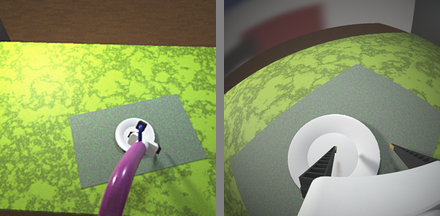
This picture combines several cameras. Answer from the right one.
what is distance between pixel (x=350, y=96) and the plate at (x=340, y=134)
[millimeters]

The straight-line distance between pixel (x=350, y=96) and the plate at (x=340, y=134) is 102 millimeters.

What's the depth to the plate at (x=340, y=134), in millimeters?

The plate at (x=340, y=134) sits 205 millimeters from the camera.

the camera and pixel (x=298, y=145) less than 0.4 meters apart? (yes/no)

yes

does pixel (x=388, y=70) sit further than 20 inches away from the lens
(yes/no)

no

